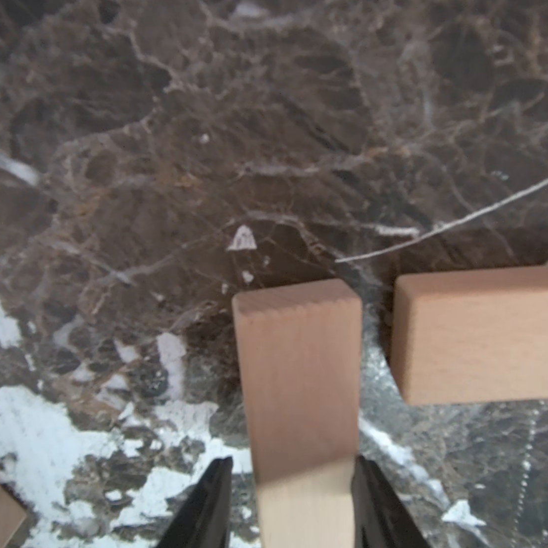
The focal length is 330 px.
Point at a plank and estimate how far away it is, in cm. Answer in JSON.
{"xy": [295, 324], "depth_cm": 7.6}
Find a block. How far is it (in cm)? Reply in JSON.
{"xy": [540, 332], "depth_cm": 7.9}
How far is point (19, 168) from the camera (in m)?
0.078
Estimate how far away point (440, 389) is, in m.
0.084
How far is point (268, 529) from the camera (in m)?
0.098
